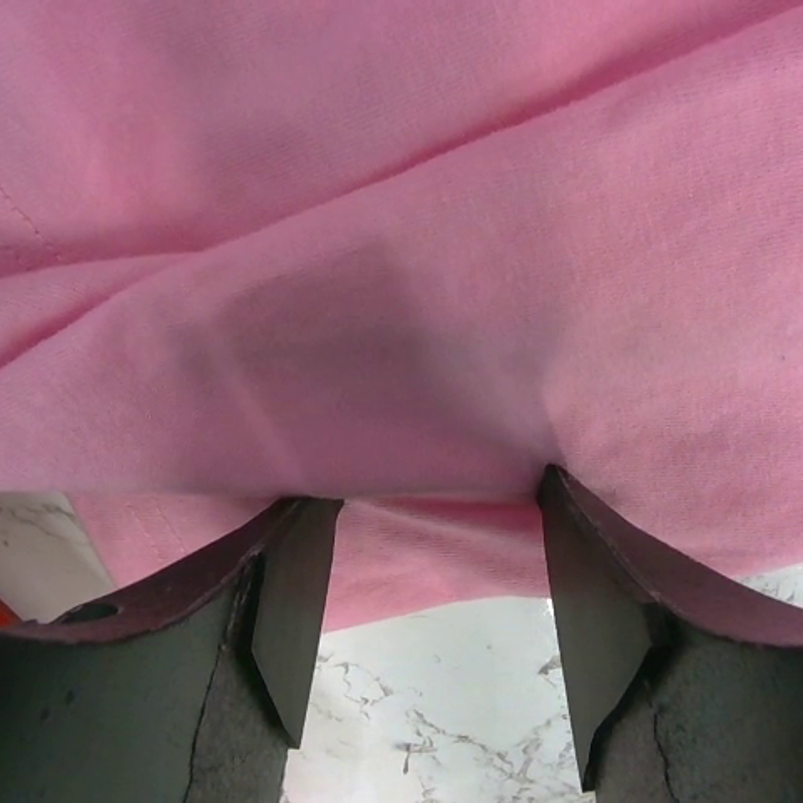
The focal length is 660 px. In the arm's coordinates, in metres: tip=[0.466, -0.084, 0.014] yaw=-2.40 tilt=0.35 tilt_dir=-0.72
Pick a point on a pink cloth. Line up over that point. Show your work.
Pink cloth: pixel (393, 255)
Spot straight below the gripper: (435, 485)
Offset right in the image ≈ -0.006 m
Offset up in the image ≈ 0.057 m
Image right, in the arm's axes = (cos(yaw), sin(yaw)) = (cos(-2.40), sin(-2.40)) = (-0.737, -0.675)
Image up, in the arm's axes = (-sin(yaw), cos(yaw)) = (0.675, -0.737)
Move = offset right × image right + offset up × image up = -0.006 × (-0.737, -0.675) + 0.057 × (0.675, -0.737) = (0.043, -0.038) m
Goal = tip + move = (0.466, -0.084) + (0.043, -0.038) = (0.509, -0.122) m
Length of the move = √(0.043² + (-0.038)²) = 0.057 m
Lined up already (within 0.02 m)? 0.057 ≥ 0.02, so no
